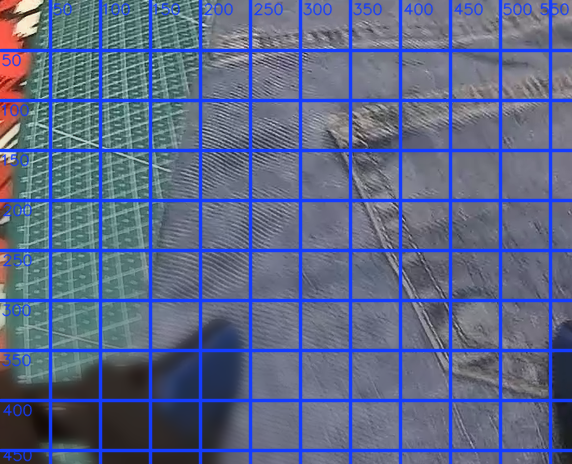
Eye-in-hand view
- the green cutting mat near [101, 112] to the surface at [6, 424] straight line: 22.0 centimetres
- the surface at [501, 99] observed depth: 20.2 centimetres
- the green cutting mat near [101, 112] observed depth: 27.7 centimetres
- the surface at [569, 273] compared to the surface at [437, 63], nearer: the surface at [569, 273]
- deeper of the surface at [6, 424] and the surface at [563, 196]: the surface at [563, 196]
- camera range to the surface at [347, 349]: 16.4 centimetres
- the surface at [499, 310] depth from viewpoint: 16.1 centimetres
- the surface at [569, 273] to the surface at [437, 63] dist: 9.6 centimetres
